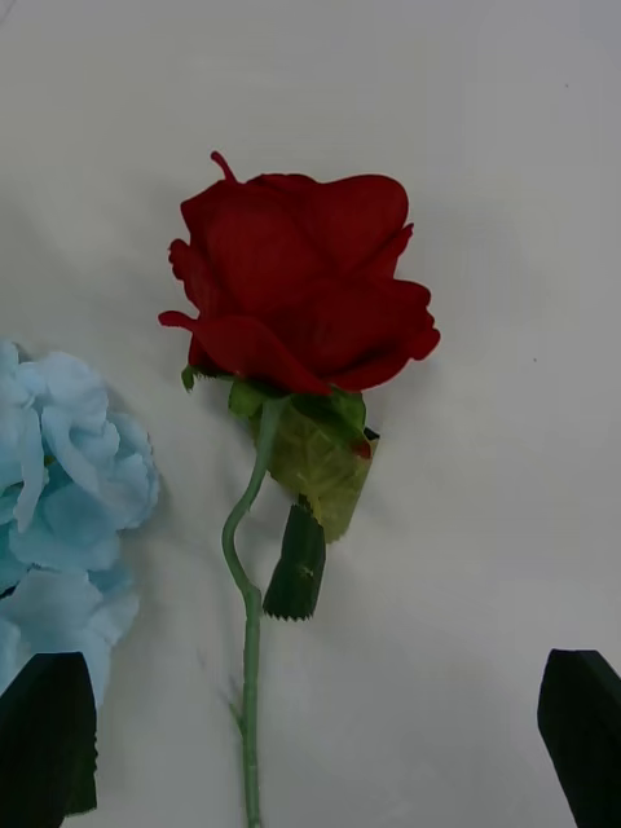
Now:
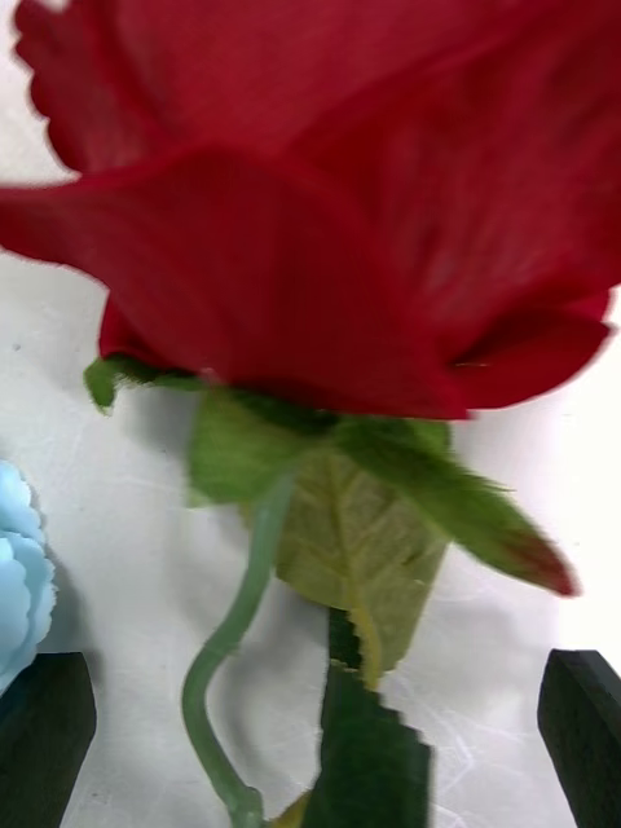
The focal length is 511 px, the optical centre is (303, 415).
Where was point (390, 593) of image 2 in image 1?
[334, 494]
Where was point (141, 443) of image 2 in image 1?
[205, 409]
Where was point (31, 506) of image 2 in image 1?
[147, 442]
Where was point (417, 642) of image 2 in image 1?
[352, 526]
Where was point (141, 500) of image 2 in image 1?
[204, 440]
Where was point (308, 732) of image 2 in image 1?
hidden
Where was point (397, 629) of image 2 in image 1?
[339, 516]
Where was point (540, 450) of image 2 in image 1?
[422, 421]
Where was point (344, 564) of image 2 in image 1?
[308, 474]
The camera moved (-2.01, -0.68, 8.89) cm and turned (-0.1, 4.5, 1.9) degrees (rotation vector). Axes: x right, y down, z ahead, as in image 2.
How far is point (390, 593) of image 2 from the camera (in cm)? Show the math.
In image 1: (334, 494)
Lens distortion: small
Corrected for the turn = (334, 494) rotated by (0.1, -4.5, -1.9) degrees = (296, 493)
Disparity in y = 493 − 593 = -100 px
Pixels from centre = 493 − 415 = 78 px
Depth = (focal length × move down − pixels from centre × move ahead) ÷ disparity = (511 × (-0.68) − 78 × 8.89) ÷ (-100) = (-347.48 − 693.42) ÷ (-100) = -1040.9 ÷ (-100) = 10.4 cm
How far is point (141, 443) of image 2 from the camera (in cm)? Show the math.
In image 1: (205, 409)
Lens distortion: small
Corrected for the turn = (205, 409) rotated by (0.1, -4.5, -1.9) degrees = (163, 412)
Disparity in y = 412 − 443 = -31 px
Pixels from centre = 412 − 415 = -3 px
Depth = (focal length × move down − pixels from centre × move ahead) ÷ disparity = (511 × (-0.68) − (-3) × 8.89) ÷ (-31) = (-347.48 − (-26.67)) ÷ (-31) = -320.81 ÷ (-31) = 10.3 cm
